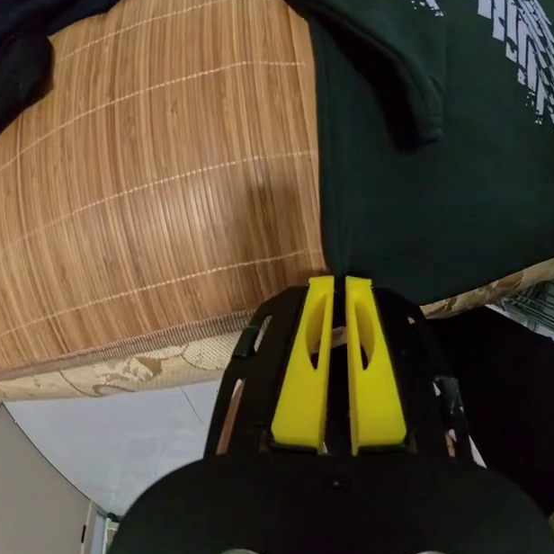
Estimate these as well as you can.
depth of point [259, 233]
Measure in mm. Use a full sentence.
In camera coordinates, point [259, 233] has a depth of 199 mm.
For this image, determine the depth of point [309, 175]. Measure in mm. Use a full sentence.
The depth of point [309, 175] is 191 mm.
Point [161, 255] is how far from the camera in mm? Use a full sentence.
The estimated depth of point [161, 255] from the camera is 198 mm.
